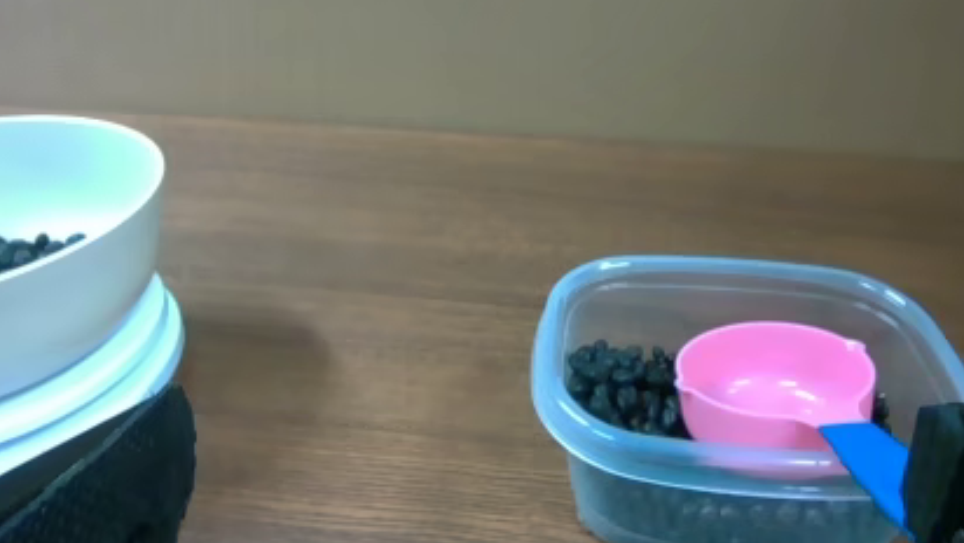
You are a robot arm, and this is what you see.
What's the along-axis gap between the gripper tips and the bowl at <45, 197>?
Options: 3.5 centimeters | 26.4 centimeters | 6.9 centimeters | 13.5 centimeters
26.4 centimeters
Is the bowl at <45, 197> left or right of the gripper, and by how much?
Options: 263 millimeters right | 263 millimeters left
263 millimeters left
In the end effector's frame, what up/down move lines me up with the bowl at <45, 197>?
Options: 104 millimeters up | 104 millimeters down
104 millimeters down
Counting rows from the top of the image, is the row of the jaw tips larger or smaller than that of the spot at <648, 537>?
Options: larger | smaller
smaller
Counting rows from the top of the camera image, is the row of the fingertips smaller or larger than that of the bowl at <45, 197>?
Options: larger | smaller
larger
